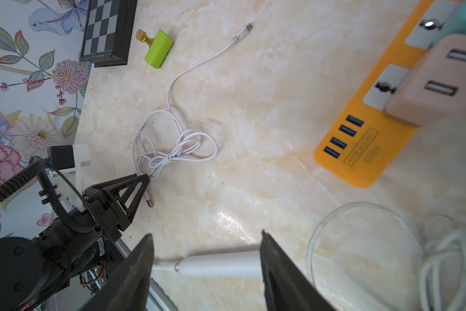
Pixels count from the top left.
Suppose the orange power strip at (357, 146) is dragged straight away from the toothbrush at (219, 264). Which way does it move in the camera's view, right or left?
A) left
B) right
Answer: B
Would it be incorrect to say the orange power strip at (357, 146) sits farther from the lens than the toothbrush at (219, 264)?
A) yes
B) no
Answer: A
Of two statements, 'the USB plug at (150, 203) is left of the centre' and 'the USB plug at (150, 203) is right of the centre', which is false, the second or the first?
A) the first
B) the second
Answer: B
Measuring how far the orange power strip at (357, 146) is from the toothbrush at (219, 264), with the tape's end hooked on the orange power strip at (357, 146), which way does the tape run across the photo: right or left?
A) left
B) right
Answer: A
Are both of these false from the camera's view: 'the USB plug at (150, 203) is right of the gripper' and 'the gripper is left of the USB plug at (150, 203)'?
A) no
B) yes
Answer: B
